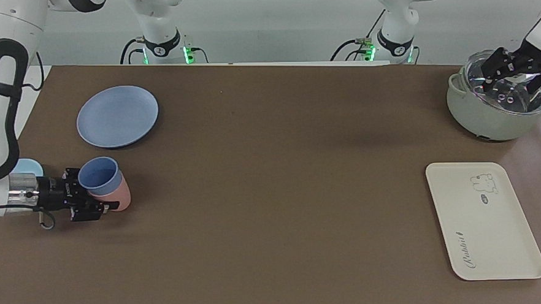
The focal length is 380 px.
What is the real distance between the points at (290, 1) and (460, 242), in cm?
130.0
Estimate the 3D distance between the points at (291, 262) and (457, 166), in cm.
52.3
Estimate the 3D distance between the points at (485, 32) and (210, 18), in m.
1.41
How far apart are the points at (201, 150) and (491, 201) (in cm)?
77.8
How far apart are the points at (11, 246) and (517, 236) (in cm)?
120.8
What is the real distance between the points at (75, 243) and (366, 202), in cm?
71.5
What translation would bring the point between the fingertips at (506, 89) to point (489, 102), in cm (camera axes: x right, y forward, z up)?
10.8, 25.8, -0.1
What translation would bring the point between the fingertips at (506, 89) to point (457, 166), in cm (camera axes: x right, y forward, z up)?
2.3, 26.5, -17.6
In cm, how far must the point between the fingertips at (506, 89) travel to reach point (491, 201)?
34.6
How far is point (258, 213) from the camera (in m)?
0.94
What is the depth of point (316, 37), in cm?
194.7
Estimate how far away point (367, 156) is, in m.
1.04
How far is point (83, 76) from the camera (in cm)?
120.6
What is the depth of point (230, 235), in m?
0.91
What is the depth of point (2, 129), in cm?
65.7
